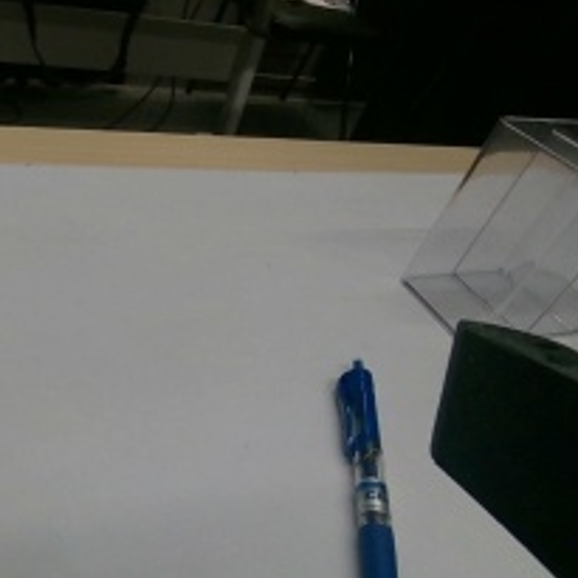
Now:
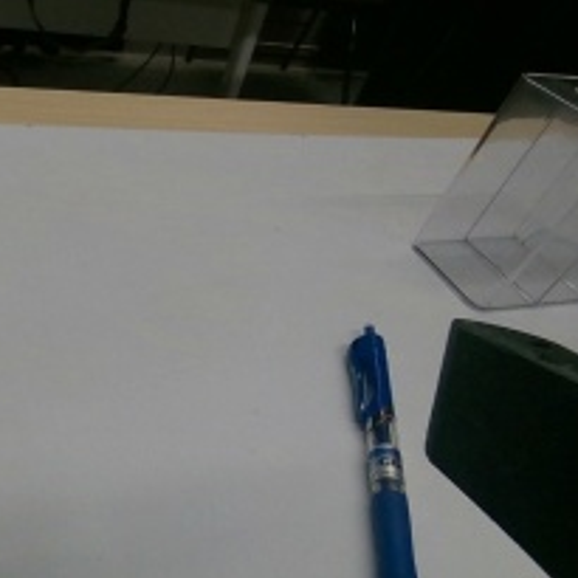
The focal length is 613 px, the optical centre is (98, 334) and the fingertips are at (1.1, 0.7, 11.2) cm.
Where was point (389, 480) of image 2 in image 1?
[375, 514]
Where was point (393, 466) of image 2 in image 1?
[379, 500]
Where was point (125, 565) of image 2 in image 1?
out of view
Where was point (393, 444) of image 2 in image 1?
[379, 477]
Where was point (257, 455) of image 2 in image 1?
[246, 488]
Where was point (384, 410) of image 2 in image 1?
[371, 444]
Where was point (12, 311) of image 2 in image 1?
[8, 346]
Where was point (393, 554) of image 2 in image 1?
out of view
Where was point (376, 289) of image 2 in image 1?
[365, 323]
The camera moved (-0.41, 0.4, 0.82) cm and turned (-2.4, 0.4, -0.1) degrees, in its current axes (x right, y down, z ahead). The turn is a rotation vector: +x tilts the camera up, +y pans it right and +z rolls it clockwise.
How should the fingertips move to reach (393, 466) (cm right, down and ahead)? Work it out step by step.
Match in image 1: (379, 500)
Lens distortion: small
With the camera's turn undone = (379, 500) rotated by (2.4, -0.4, 0.1) degrees = (371, 473)
Disparity in x = 371 - 393 = -22 px
Pixels from centre = 371 - 98 = 273 px
Depth = (focal length * move right - pixels from centre * move ahead) / disparity = (613 * (-0.41) - 273 * 0.82) / (-22) = (-251.33 - 223.86) / (-22) = -475.19 / (-22) = 21.6 cm
Right of the camera = (x - centre x) * depth / focal length = (393 - 98) * 21.6 / 613 = 10.4 cm
Down from the camera = (y - centre y) * depth / focal length = (466 - 334) * 21.6 / 613 = 4.7 cm
Offset = (right, down, depth) - fingertips = (10.4, 4.7, 21.6) - (1.1, 0.7, 11.2) = (9.3, 4.0, 10.4) cm
Is that point where the fingertips would close? no
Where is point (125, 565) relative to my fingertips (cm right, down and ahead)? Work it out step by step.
Match in image 1: out of view, so can't triangulate
Depth: about 18.8 cm
Right of the camera = (x - centre x) * depth / focal length = (125 - 98) * 18.8 / 613 = 0.8 cm
Down from the camera = (y - centre y) * depth / focal length = (565 - 334) * 18.8 / 613 = 7.1 cm
Offset = (right, down, depth) - fingertips = (0.8, 7.1, 18.8) - (1.1, 0.7, 11.2) = (-0.3, 6.4, 7.6) cm
Is that point where the fingertips would close? no
